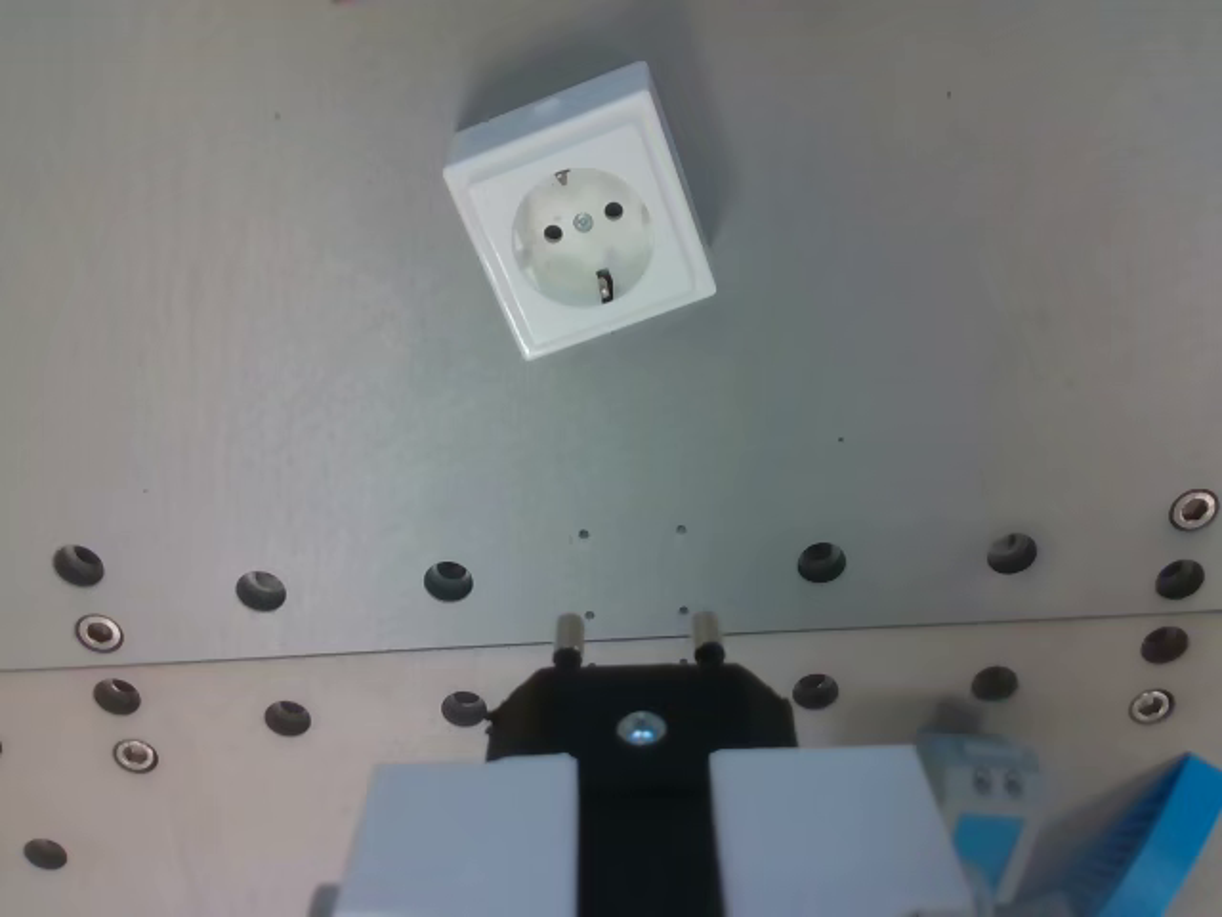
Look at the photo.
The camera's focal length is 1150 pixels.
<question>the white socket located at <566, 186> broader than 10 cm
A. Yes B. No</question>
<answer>B.</answer>
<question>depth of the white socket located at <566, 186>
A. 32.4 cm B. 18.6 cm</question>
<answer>A.</answer>
